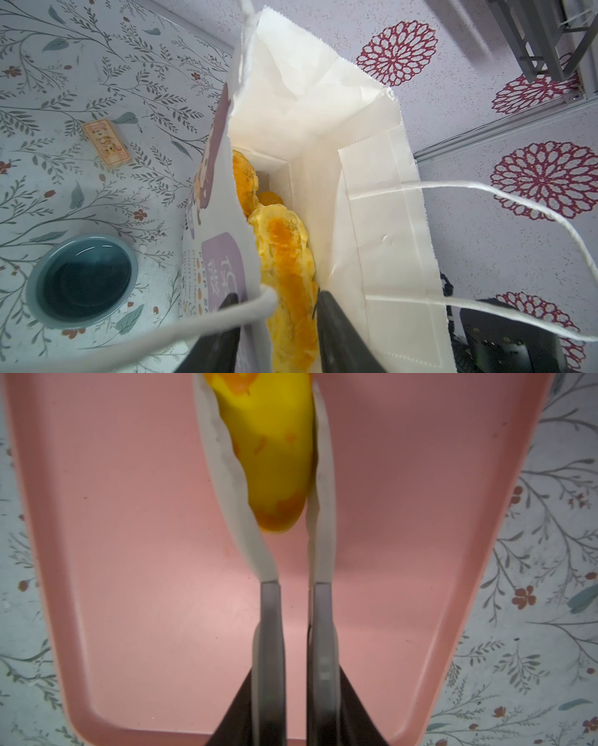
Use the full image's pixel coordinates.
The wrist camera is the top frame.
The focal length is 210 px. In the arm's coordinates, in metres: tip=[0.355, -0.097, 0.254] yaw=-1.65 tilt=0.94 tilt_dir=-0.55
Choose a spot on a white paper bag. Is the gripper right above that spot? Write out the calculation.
White paper bag: at (323, 112)
Spot straight below the gripper: (279, 305)
Offset right in the image ≈ 0.053 m
Offset up in the image ≈ 0.128 m
Image right, in the arm's axes = (cos(yaw), sin(yaw)) = (cos(-1.65), sin(-1.65)) = (-0.079, -0.997)
Image up, in the arm's axes = (-sin(yaw), cos(yaw)) = (0.997, -0.079)
Move = offset right * image right + offset up * image up = 0.053 * (-0.079, -0.997) + 0.128 * (0.997, -0.079) = (0.123, -0.063) m
New position = tip + move = (0.355, -0.097) + (0.123, -0.063) = (0.478, -0.160) m
Length of the move = sqrt(0.123^2 + (-0.063)^2) = 0.138 m
Lined up (within 0.02 m)? 0.138 >= 0.02, so no
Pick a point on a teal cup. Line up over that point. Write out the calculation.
Teal cup: at (84, 280)
Spot straight below the gripper: (279, 305)
Offset right in the image ≈ -0.107 m
Offset up in the image ≈ 0.002 m
Image right, in the arm's axes = (cos(yaw), sin(yaw)) = (cos(-1.65), sin(-1.65)) = (-0.079, -0.997)
Image up, in the arm's axes = (-sin(yaw), cos(yaw)) = (0.997, -0.079)
Move = offset right * image right + offset up * image up = -0.107 * (-0.079, -0.997) + 0.002 * (0.997, -0.079) = (0.010, 0.107) m
New position = tip + move = (0.355, -0.097) + (0.010, 0.107) = (0.365, 0.010) m
Length of the move = sqrt(0.010^2 + 0.107^2) = 0.107 m
Lined up already (within 0.02 m)? 0.107 >= 0.02, so no
